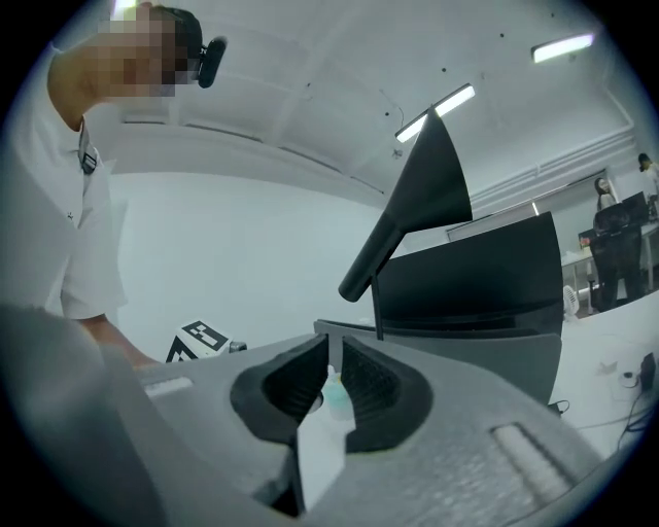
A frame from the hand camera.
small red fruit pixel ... Small red fruit not visible.
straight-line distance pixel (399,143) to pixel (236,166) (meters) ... 2.5
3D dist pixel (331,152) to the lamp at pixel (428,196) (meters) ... 3.0
